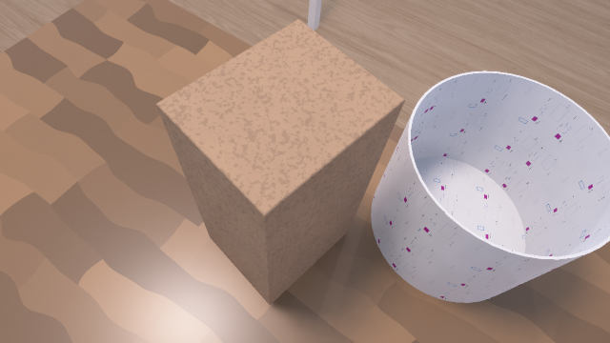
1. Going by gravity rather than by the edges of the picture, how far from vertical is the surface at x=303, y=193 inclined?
0 degrees
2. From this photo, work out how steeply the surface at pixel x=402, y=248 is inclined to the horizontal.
90 degrees
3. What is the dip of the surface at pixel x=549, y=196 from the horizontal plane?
90 degrees
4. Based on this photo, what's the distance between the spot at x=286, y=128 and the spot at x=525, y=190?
14.2 inches
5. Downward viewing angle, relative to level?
60 degrees
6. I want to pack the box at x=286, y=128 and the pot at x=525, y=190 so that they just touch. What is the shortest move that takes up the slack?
1.1 inches
